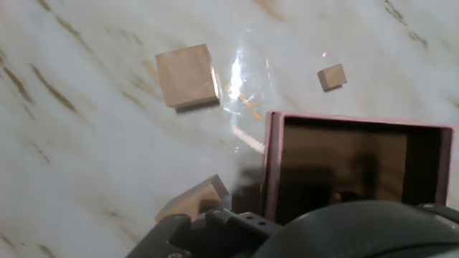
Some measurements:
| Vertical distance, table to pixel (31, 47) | 0 cm |
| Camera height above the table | 34 cm |
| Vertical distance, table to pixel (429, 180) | 4 cm |
